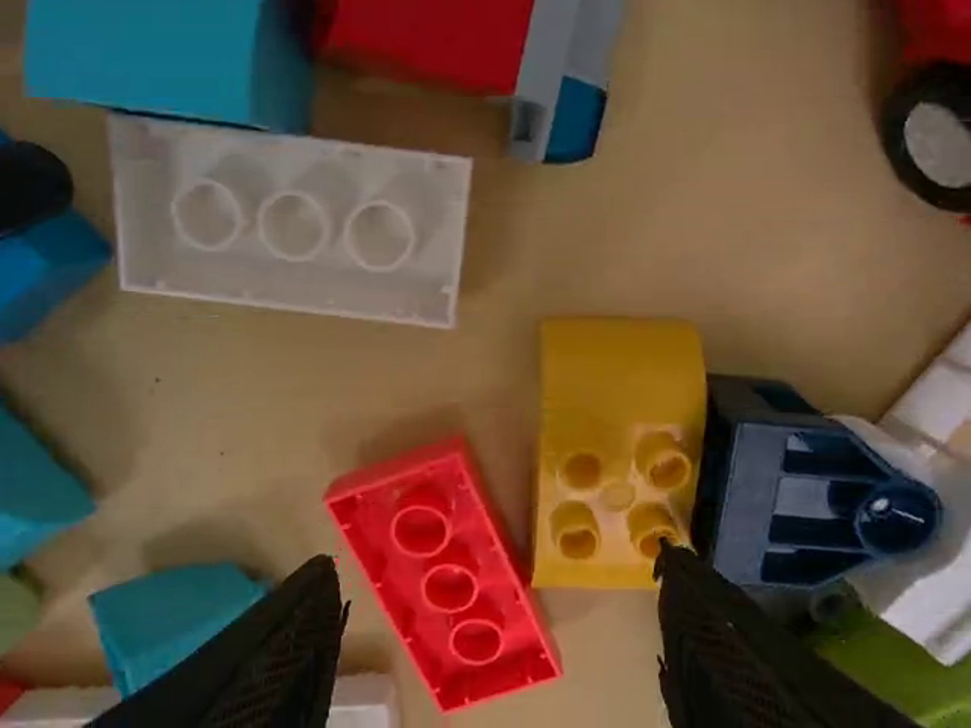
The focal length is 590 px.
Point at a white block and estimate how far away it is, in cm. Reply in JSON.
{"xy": [251, 219], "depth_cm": 11.0}
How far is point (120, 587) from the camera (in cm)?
14.1
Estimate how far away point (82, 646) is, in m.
0.154
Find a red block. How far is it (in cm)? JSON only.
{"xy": [427, 539], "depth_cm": 13.3}
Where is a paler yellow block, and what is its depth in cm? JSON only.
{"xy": [625, 390], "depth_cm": 11.6}
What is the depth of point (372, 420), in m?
0.136
